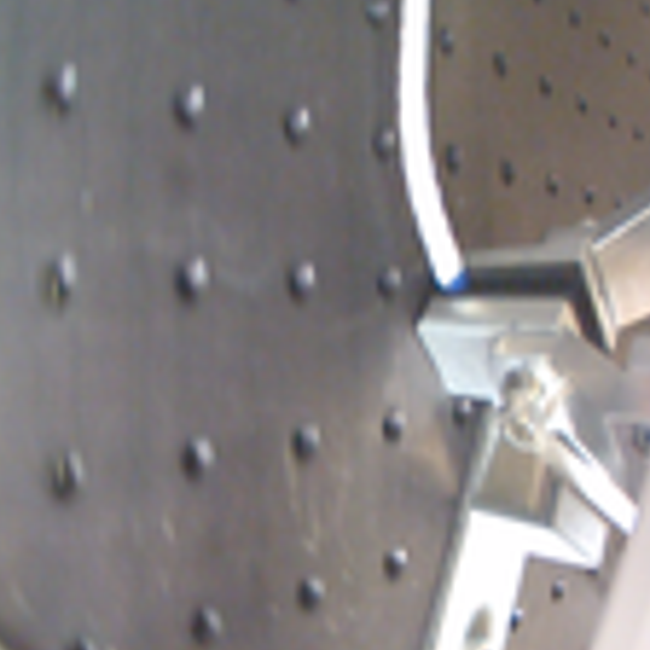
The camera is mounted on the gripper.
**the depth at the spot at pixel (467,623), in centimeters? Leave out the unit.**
15.0

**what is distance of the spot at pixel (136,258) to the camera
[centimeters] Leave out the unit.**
10.3

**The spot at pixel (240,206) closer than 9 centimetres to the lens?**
no

